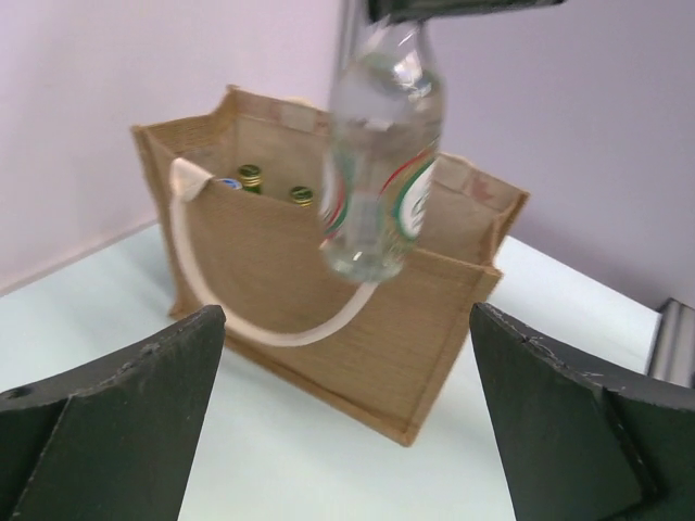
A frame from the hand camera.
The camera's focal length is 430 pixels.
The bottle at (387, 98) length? roughly 5.7 inches
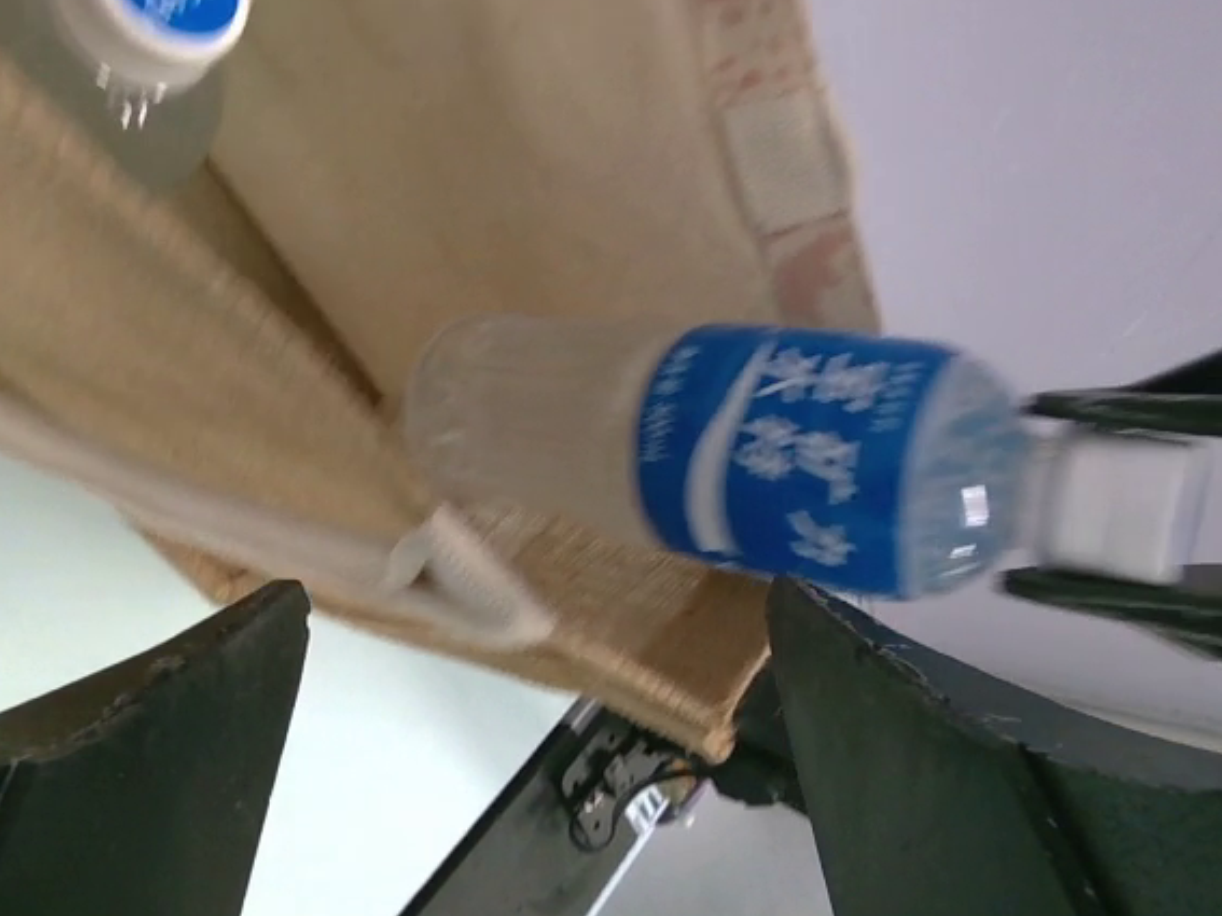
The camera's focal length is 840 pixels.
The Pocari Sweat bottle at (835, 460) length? roughly 6.6 inches
